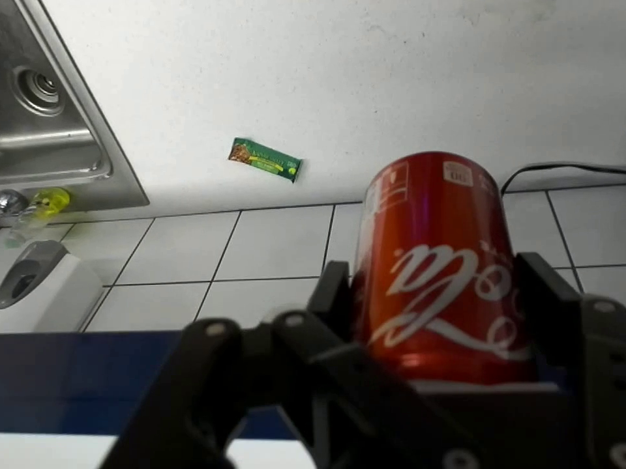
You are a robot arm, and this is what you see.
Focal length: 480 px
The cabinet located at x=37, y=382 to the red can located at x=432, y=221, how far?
290 mm
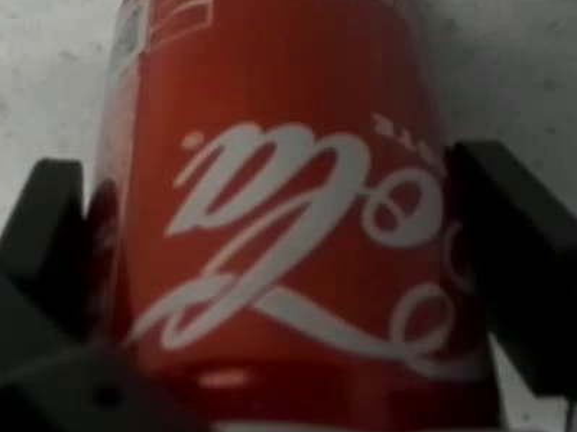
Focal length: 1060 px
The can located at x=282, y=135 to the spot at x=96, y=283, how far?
33 mm
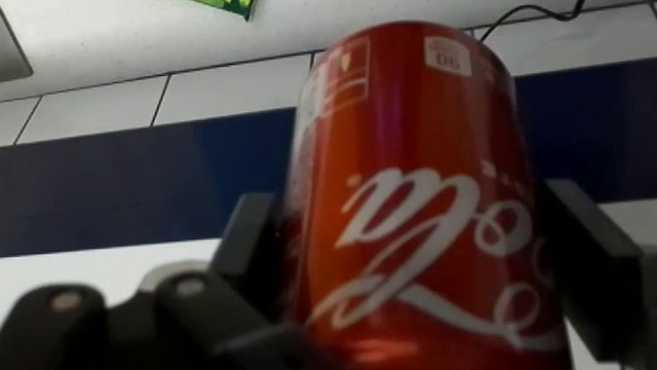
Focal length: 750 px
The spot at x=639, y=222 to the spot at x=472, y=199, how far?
126 mm
